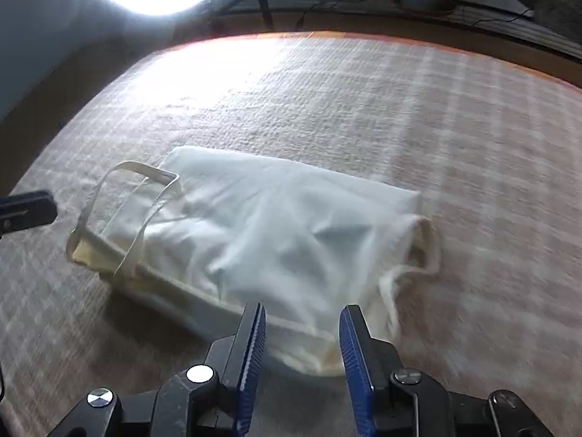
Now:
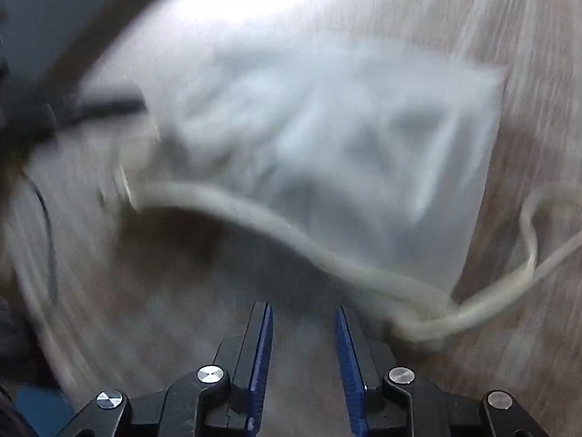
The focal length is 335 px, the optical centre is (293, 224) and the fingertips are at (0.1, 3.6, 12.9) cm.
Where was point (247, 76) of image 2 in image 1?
[194, 183]
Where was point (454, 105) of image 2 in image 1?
[373, 227]
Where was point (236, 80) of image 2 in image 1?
[185, 185]
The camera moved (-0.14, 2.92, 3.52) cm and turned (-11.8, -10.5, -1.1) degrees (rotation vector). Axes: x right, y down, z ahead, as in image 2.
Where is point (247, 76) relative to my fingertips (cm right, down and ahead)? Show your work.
In image 1: (194, 183)
Lens distortion: too large to triangulate
Depth by eye ≈ 23.8 cm
Right of the camera ≈ -3.6 cm
Down from the camera ≈ -11.4 cm
From the fingertips = (right, down, depth) - fingertips = (-3.6, -11.4, 23.8) - (0.1, 3.6, 12.9) = (-3.7, -15.0, 10.9) cm
Between the fingers? no
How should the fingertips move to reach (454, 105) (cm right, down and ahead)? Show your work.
In image 1: (373, 227)
Lens distortion: too large to triangulate
Depth by eye ≈ 14.9 cm
Right of the camera ≈ 8.2 cm
Down from the camera ≈ -6.1 cm
From the fingertips = (right, down, depth) - fingertips = (8.2, -6.1, 14.9) - (0.1, 3.6, 12.9) = (8.1, -9.7, 2.0) cm
Between the fingers? no
